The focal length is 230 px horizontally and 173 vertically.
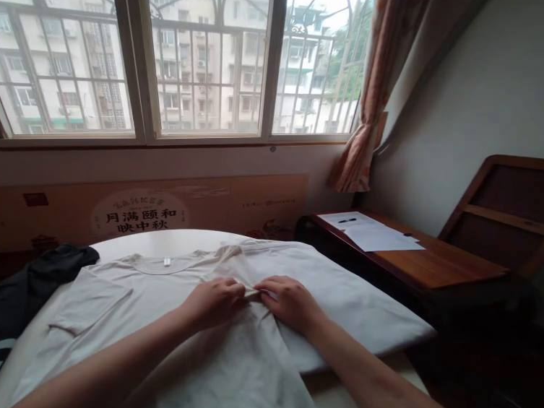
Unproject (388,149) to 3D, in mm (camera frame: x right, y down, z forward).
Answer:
(718, -472, 1670)

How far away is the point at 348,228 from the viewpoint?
1.469m

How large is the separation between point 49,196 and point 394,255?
5.917ft

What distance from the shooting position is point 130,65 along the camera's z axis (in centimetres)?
92.4

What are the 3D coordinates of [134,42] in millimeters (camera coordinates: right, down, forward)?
(-621, -995, 871)

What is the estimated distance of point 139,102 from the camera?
3.338ft

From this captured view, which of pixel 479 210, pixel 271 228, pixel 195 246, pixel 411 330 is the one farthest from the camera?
pixel 271 228

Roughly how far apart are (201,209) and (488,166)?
1.478 meters

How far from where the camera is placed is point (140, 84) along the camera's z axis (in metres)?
0.968

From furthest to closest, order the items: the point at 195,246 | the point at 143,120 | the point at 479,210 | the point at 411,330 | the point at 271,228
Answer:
1. the point at 271,228
2. the point at 479,210
3. the point at 143,120
4. the point at 195,246
5. the point at 411,330

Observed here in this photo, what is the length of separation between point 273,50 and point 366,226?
1.412 metres

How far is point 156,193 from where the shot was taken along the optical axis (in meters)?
1.290

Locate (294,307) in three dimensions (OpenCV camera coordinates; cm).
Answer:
(3.1, 23.0, 43.5)

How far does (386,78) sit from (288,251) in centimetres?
152.5

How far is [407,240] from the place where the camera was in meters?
1.358

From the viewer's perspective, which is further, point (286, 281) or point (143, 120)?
point (143, 120)

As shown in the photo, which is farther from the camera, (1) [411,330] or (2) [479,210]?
(2) [479,210]

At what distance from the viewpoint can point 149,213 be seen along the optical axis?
1.371 m

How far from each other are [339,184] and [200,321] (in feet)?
5.160

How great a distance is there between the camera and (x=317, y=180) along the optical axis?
1838mm

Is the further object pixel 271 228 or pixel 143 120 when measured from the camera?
pixel 271 228

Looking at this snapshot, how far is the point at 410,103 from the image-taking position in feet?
4.992

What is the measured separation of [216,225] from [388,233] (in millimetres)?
1008
